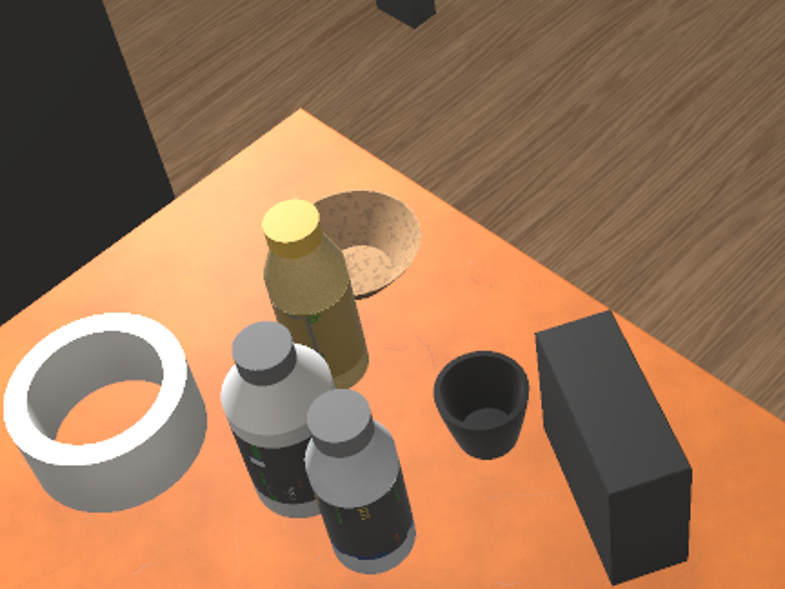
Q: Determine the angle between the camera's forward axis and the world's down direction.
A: 40°
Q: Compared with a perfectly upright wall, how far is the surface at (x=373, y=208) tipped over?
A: 35°
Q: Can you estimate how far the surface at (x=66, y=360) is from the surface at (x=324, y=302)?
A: 16.3 cm
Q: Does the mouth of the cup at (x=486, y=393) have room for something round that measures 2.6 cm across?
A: Yes
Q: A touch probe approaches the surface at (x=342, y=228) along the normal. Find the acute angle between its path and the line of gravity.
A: 53°
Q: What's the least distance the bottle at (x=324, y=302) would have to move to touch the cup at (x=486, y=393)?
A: 5.8 cm
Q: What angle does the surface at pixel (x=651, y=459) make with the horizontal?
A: 0°
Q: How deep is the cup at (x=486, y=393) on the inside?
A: 3.9 cm
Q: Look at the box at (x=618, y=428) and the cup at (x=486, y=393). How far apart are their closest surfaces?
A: 0.5 cm
